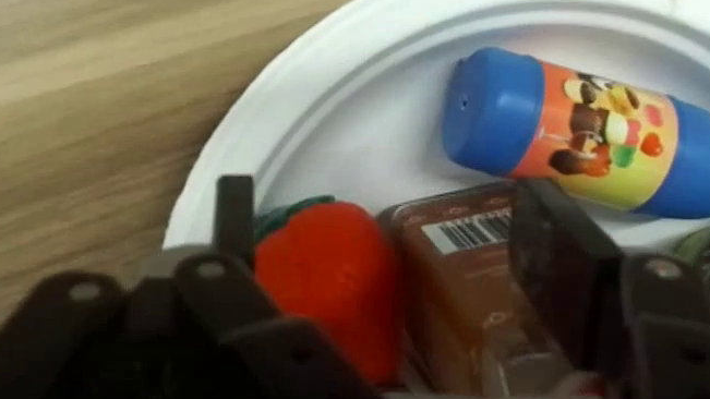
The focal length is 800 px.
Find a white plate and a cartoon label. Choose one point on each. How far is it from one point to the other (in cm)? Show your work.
White plate: pixel (613, 11), depth ≈ 21.7 cm
Cartoon label: pixel (603, 147), depth ≈ 20.1 cm
Difference across the image ≈ 3.8 cm
Depth difference = 21.7 - 20.1 = 1.6 cm
Distance = sqrt(difference across the image^2 + depth difference^2) = sqrt(3.8^2 + 1.6^2) = 4.1 cm
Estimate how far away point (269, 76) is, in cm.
20.9
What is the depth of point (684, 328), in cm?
10.1
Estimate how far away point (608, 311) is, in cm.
12.9
